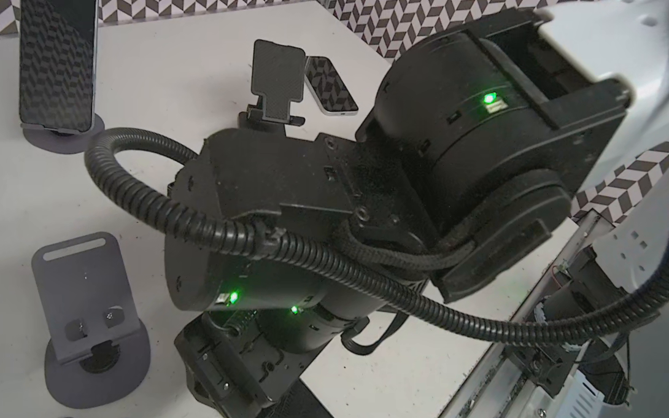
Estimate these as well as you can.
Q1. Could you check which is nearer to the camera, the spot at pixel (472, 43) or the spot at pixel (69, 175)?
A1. The spot at pixel (472, 43)

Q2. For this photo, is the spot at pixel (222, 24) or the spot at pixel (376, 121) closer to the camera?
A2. The spot at pixel (376, 121)

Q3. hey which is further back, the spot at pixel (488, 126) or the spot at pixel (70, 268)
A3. The spot at pixel (70, 268)

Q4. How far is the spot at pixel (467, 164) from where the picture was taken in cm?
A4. ~15.0 cm

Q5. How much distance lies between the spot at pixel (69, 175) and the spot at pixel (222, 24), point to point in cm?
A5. ~42.7 cm

